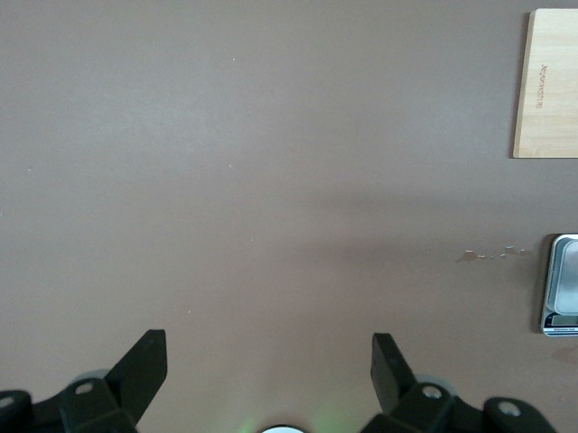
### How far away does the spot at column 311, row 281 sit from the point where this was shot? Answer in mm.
660

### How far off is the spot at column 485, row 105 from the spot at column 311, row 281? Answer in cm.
44.2

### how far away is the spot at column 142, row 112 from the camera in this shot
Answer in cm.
59.2

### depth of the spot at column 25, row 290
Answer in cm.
64.4

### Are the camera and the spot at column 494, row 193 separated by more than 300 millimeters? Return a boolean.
true

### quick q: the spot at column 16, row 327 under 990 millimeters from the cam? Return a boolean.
true

